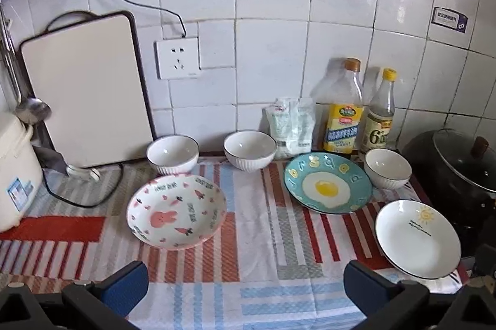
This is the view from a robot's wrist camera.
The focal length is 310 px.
After spinning the image half a turn, is the shallow white ceramic bowl at pixel (387, 169) on the left-hand side?
Answer:
yes
Measuring x from the photo's centre, increasing to the right, is the round teal plate at pixel (325, 182)'s horizontal error negative or positive?
Answer:
positive
